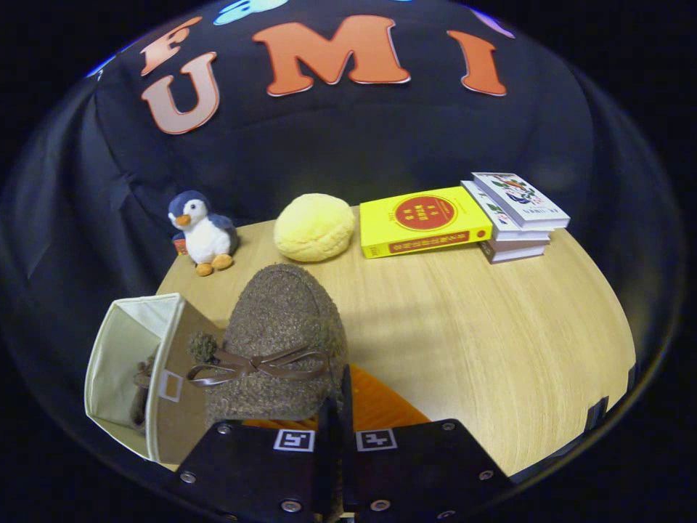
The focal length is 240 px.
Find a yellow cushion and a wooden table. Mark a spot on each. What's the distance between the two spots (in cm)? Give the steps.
Yellow cushion: at (314, 227), depth: about 43.2 cm
Wooden table: at (483, 341), depth: about 29.9 cm
Offset in the image plane: about 33.9 cm
Depth offset = 43.2 - 29.9 = 13.3 cm
Total distance = sqrt(offset in the image plane^2 + depth offset^2) = sqrt(33.9^2 + 13.3^2) = 36.4 cm
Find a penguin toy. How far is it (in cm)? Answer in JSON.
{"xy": [202, 231], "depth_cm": 48.4}
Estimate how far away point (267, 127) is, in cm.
50.6
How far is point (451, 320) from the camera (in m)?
0.340
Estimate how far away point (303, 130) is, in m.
0.512
